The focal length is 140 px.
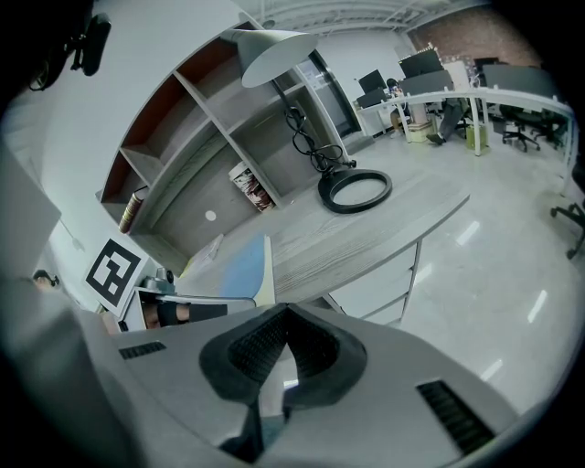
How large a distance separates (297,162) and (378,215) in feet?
1.298

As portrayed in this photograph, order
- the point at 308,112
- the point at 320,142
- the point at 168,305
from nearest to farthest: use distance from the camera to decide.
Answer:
the point at 168,305 → the point at 308,112 → the point at 320,142

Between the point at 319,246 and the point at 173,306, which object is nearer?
the point at 173,306

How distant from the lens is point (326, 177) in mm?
351

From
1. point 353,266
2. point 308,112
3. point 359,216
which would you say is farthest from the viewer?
point 308,112

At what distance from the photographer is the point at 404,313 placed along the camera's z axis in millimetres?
451

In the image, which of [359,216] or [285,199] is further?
[285,199]

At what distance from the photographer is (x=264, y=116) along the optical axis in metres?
0.349

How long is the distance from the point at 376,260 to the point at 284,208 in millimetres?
318

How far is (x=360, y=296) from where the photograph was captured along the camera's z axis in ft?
0.912

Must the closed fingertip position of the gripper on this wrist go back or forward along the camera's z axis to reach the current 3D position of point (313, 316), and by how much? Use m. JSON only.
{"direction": "back", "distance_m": 0.024}

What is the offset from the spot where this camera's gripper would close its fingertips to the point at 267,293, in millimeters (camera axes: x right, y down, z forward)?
(-30, 39, 103)

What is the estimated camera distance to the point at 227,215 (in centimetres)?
56.6

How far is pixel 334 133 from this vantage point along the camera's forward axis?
1.074ft

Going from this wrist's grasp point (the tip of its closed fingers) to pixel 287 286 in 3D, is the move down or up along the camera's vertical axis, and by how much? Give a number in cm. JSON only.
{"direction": "down", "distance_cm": 2.3}

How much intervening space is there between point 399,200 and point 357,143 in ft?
10.074

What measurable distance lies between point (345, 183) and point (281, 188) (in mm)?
289

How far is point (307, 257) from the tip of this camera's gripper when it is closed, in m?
0.122

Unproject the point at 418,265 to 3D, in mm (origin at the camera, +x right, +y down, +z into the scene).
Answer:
(300, 68, 252)

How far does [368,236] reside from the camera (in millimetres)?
182

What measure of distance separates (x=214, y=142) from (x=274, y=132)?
0.697 feet

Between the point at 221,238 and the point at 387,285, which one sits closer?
the point at 387,285

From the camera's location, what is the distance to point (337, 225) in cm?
23.6

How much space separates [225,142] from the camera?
1.294 ft

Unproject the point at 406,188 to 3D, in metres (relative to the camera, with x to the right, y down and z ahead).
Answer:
(0.206, -0.085, 0.196)

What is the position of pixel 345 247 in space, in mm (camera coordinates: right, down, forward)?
(80, 16, 194)

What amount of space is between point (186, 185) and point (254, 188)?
0.306 m
